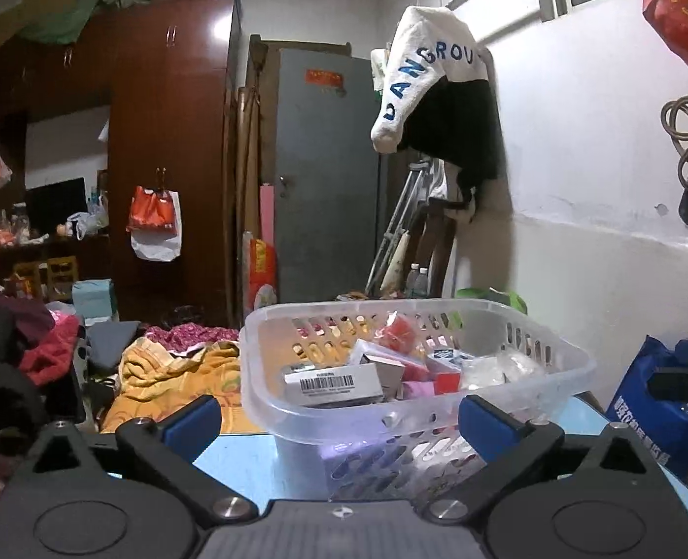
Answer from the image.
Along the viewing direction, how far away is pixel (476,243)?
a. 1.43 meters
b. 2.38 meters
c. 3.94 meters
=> a.
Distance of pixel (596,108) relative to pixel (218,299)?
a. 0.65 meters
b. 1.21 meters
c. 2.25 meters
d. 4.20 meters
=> c.
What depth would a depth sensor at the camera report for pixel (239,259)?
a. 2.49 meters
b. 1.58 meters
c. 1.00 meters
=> a.
